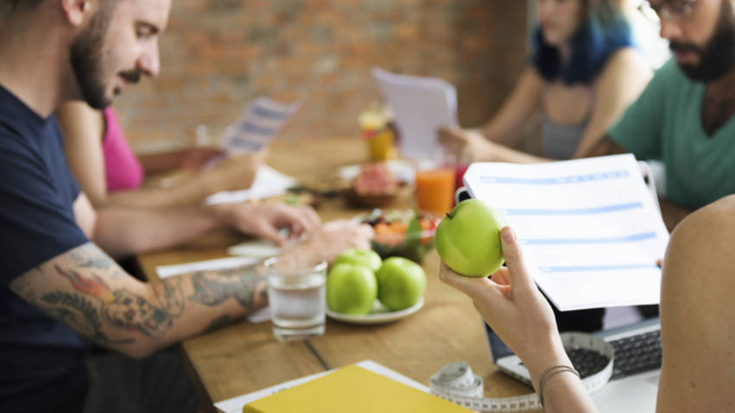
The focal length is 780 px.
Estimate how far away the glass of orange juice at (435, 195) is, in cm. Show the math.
Endpoints: (439, 167), (439, 217)
Real span ~ 13.2 cm
Apparent span = 217 - 167 = 50 px
Distance from the camera = focal length * real span / apparent span = 780 * 13.2 / 50 = 205.9 cm
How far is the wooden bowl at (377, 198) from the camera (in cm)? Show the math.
Endpoints: (343, 198), (410, 193)
Real span ~ 18.2 cm
Apparent span = sqrt((410 - 343)**2 + (198 - 193)**2) = 67 px
Distance from the camera = focal length * real span / apparent span = 780 * 18.2 / 67 = 211.9 cm
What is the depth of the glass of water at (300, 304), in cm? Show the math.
Endpoints: (277, 259), (277, 338)
Real span ~ 13.0 cm
Apparent span = 338 - 259 = 79 px
Distance from the camera = focal length * real span / apparent span = 780 * 13.0 / 79 = 128.4 cm
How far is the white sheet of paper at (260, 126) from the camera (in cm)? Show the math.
Endpoints: (222, 147), (298, 105)
Real span ~ 29.0 cm
Apparent span = sqrt((298 - 222)**2 + (147 - 105)**2) = 87 px
Distance from the camera = focal length * real span / apparent span = 780 * 29.0 / 87 = 260.0 cm
